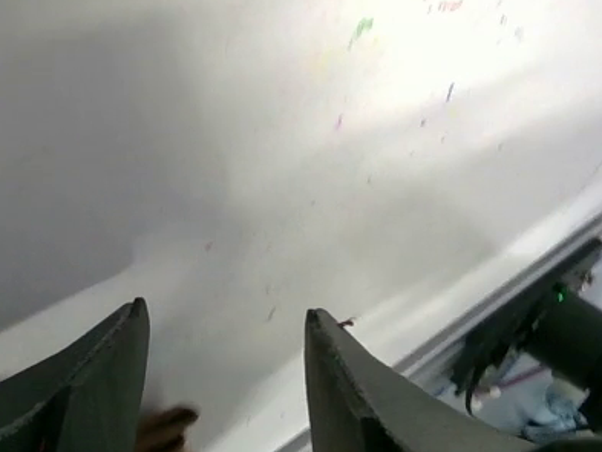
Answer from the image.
Along the camera's viewing axis, the point at column 340, row 261 is 9.7 inches out.
Straight-line distance, the point at column 500, row 104 to the point at column 325, row 169: 4.4 inches.
Looking through the camera, the point at column 466, row 308 is about 15.8 inches away.
Between the point at column 576, row 9 and the point at column 570, row 144, the one closer to the camera is the point at column 576, row 9.
Seen from the camera, the point at column 334, row 415 lies at a depth of 3.9 inches.
The point at column 325, row 169 sits 8.1 inches from the camera.
